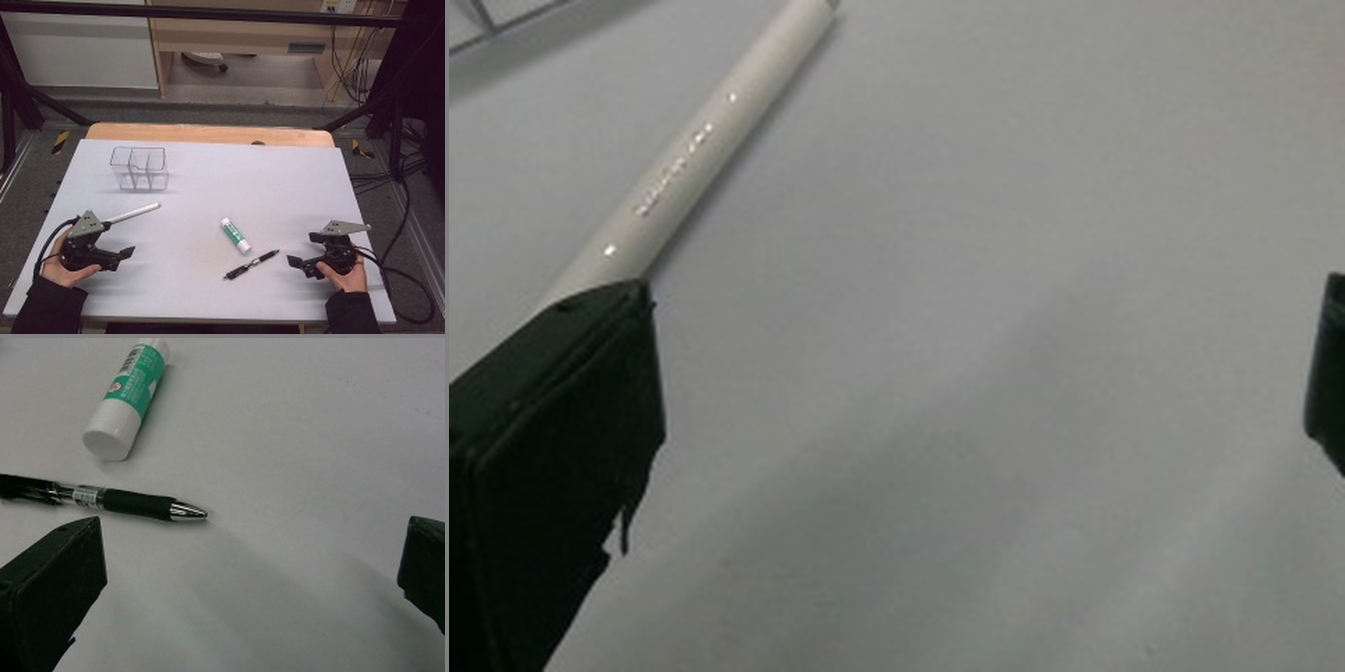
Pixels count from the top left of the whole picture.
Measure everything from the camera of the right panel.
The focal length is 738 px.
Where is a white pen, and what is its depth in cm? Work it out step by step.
Pixel: (698, 147)
Opposite edges: (674, 142), (716, 176)
Span in pixels = sqrt((716 - 674)^2 + (176 - 142)^2) = 54 px
True span ≈ 1.2 cm
Depth = focal length * true span / span in pixels = 738 * 1.2 / 54 = 16.4 cm
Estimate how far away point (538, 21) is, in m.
0.203
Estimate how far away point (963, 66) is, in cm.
19.7
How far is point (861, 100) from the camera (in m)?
0.189
